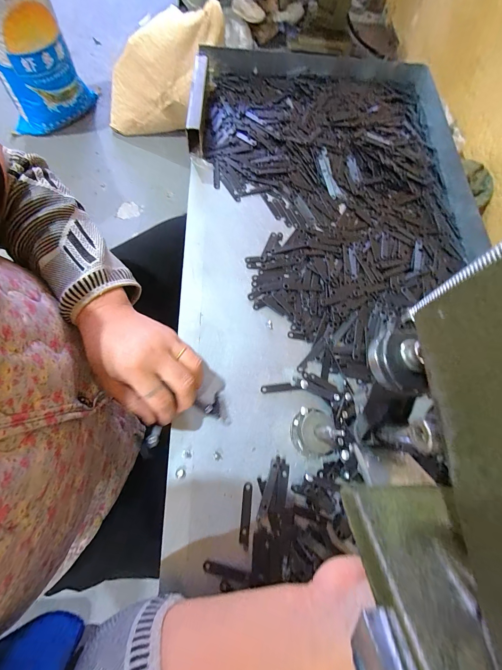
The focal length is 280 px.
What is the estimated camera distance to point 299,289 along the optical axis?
0.356 meters

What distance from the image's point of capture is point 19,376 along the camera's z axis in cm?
20.5

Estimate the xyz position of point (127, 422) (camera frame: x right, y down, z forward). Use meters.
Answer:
(-0.170, 0.119, 0.396)

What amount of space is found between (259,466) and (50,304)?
0.849ft

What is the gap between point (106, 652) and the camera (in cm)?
20.3

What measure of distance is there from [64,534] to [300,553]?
0.684 feet

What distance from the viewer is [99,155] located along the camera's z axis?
140.4cm

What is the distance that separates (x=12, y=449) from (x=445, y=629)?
0.253m

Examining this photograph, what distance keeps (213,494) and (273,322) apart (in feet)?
0.631

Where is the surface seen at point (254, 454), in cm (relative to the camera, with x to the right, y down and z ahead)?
(0.4, 12.2, 29.7)

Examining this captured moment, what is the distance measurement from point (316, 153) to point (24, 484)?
0.521m

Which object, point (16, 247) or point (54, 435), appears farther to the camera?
point (16, 247)

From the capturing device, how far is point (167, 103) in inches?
52.38

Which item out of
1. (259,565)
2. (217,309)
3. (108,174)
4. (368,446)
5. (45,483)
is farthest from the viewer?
(108,174)

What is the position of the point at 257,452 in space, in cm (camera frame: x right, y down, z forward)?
(0.7, 12.0, 29.7)

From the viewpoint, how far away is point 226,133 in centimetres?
43.7

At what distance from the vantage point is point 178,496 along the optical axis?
278 mm

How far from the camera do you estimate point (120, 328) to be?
10.47 inches

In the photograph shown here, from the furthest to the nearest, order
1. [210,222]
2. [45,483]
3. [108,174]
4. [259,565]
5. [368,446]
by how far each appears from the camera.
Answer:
[108,174] > [210,222] > [259,565] > [45,483] > [368,446]

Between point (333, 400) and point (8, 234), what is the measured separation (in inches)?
14.84

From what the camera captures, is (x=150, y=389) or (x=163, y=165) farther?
(x=163, y=165)

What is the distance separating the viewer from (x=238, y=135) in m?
0.437
